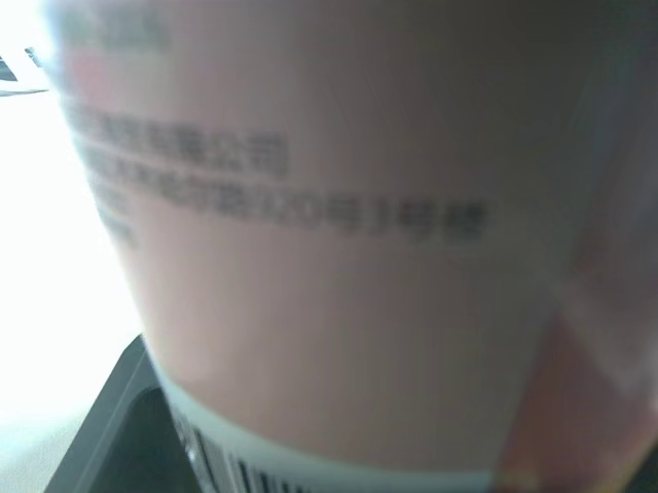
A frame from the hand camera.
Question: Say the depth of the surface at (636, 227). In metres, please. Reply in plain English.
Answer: Roughly 0.054 meters from the viewpoint.

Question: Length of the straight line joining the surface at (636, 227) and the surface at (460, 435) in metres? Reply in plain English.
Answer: It comes to 0.040 meters.

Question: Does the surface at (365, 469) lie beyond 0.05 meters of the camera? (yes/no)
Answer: yes

